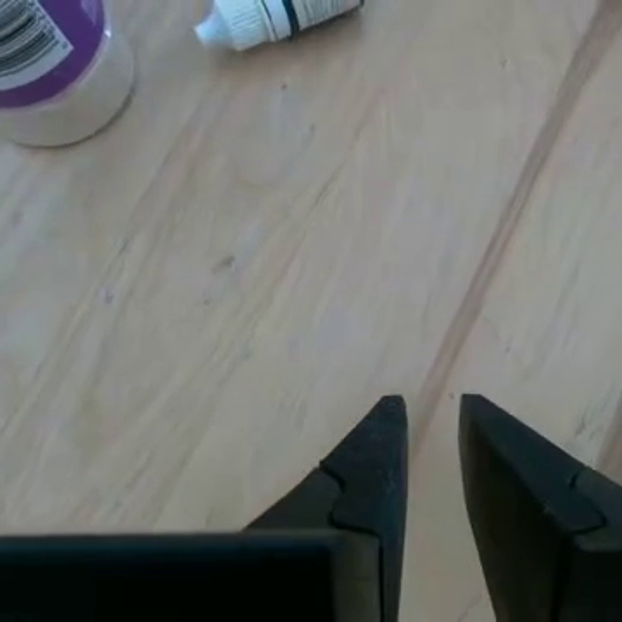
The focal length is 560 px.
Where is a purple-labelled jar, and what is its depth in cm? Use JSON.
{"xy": [31, 59], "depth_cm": 12.9}
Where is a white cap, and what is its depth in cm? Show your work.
Location: (235, 26)
Endpoints: (199, 25), (270, 25)
Apparent span = 270 - 199 = 71 px
Actual span ≈ 2.0 cm
Depth = focal length * actual span / apparent span = 560 * 2.0 / 71 = 15.8 cm
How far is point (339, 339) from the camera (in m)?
0.148
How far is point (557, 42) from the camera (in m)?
0.166
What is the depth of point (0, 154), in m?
0.160
